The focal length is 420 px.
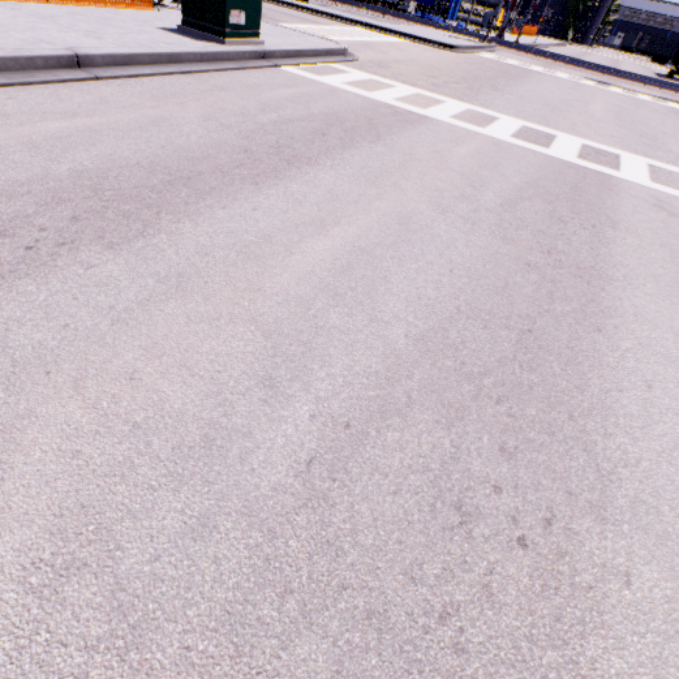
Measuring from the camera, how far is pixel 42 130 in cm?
466

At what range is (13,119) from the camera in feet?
15.6

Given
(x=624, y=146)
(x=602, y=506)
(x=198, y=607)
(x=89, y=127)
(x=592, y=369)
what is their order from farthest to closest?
(x=624, y=146)
(x=89, y=127)
(x=592, y=369)
(x=602, y=506)
(x=198, y=607)

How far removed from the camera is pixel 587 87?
21120mm

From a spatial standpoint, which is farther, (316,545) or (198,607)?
(316,545)

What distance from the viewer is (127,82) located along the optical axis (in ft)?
22.3

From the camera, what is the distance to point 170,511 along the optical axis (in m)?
1.81

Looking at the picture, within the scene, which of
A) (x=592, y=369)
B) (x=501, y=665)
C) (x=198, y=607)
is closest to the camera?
(x=198, y=607)

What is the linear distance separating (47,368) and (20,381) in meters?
0.14

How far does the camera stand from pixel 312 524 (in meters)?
1.92

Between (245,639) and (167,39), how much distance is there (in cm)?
1107

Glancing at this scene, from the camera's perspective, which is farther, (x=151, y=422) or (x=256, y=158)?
(x=256, y=158)

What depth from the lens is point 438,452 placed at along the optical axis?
2400mm

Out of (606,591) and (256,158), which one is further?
(256,158)

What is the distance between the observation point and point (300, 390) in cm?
253

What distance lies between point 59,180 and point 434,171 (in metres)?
4.91

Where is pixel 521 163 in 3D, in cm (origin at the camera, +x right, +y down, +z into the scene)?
(323, -313, 775)

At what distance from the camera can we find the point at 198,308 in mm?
2901

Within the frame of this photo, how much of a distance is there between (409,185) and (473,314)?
111 inches

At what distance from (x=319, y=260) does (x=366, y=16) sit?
36.2 m

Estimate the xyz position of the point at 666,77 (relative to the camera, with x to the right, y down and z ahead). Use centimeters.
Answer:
(3377, -2712, 4629)

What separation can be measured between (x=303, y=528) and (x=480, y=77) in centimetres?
1885

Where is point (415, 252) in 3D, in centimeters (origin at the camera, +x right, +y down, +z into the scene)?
(74, -87, 425)
